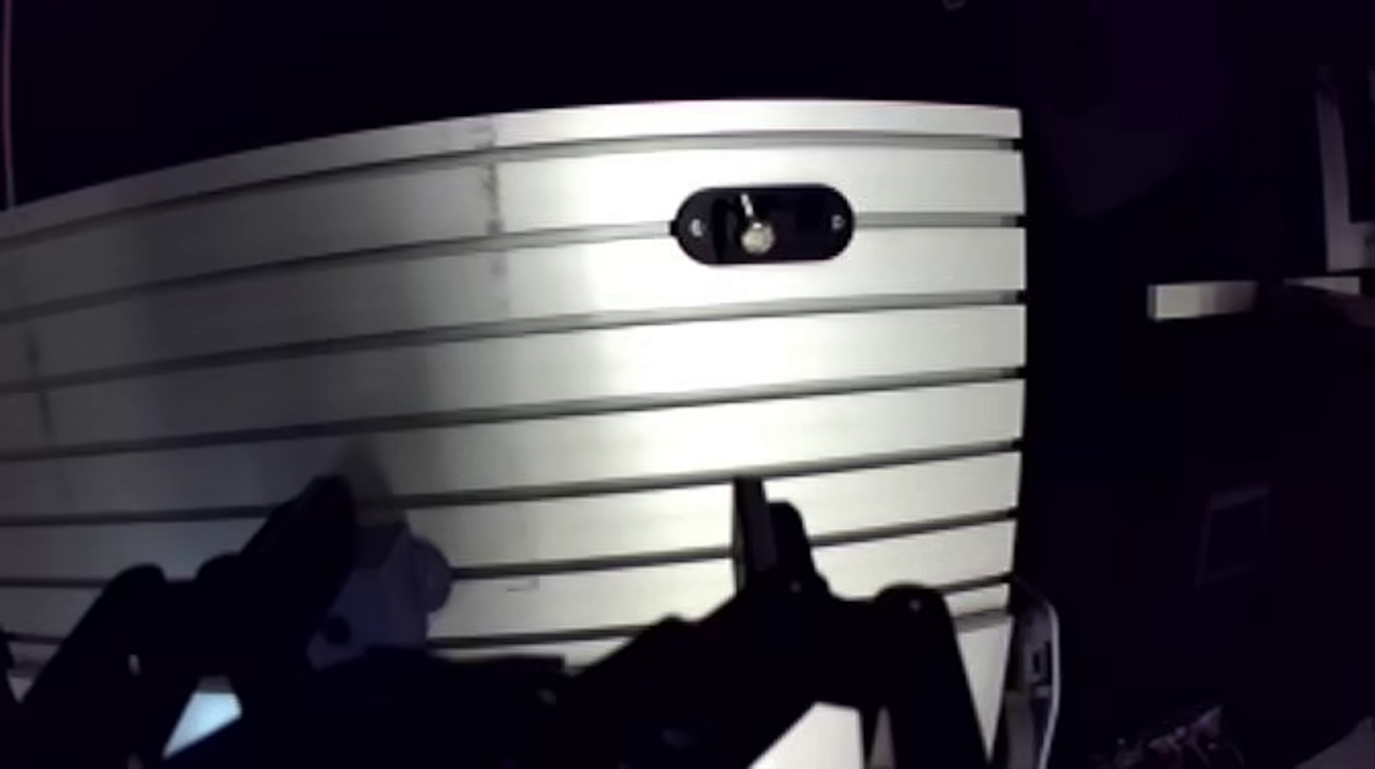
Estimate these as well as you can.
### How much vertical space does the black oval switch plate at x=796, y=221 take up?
Its top is 2.1 inches up.

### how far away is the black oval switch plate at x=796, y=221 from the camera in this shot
Estimated at 17.1 inches.

